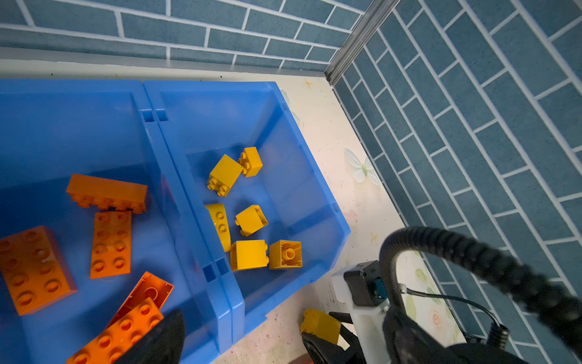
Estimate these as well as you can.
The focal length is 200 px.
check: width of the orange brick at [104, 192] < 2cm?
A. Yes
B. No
B. No
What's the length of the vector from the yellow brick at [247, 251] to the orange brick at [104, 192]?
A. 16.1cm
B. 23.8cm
A. 16.1cm
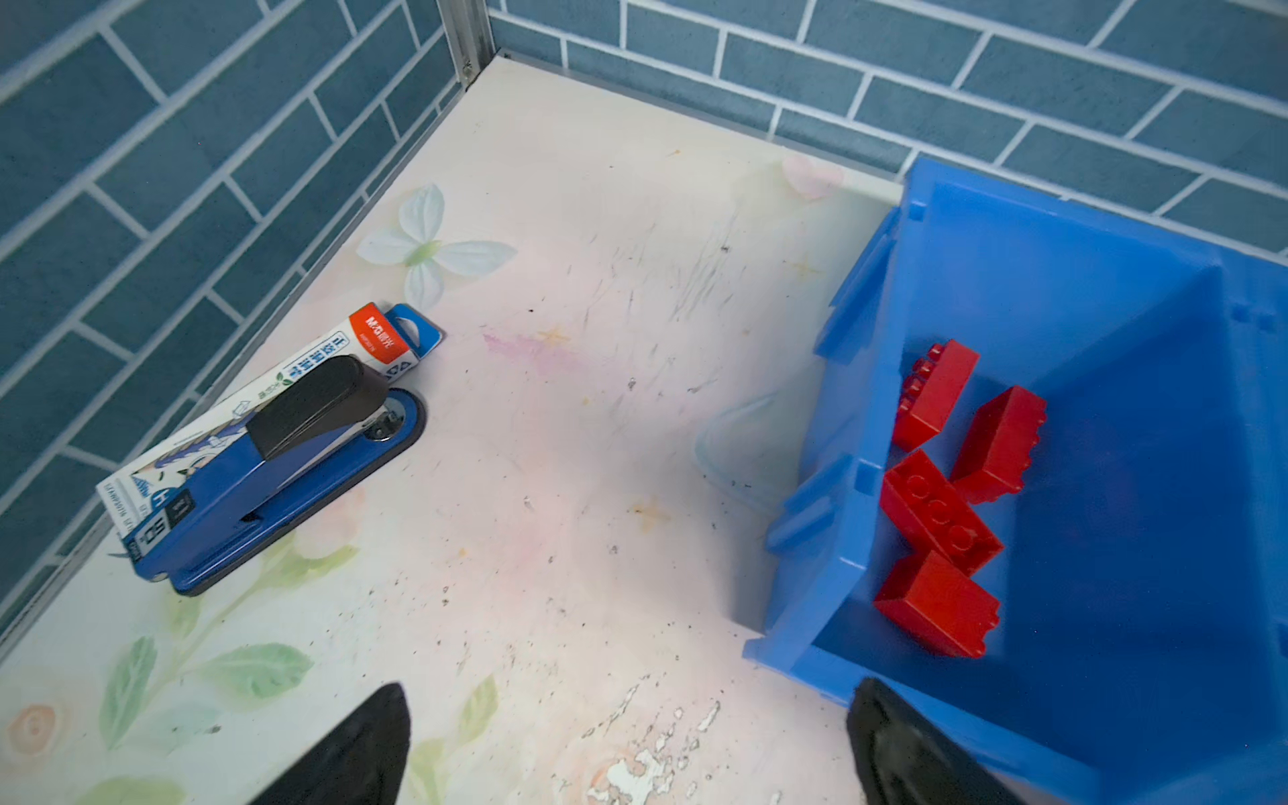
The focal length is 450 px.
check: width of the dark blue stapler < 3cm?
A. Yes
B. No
B. No
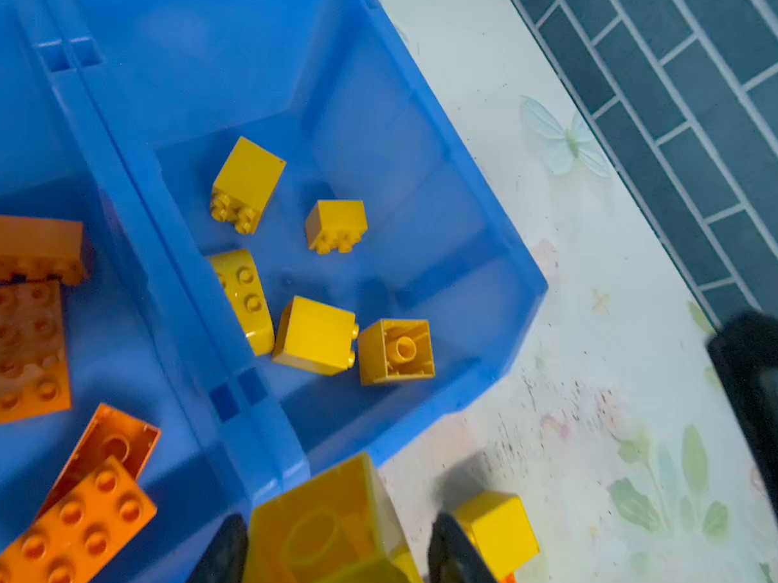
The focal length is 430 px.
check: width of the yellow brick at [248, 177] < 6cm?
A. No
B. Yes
B. Yes
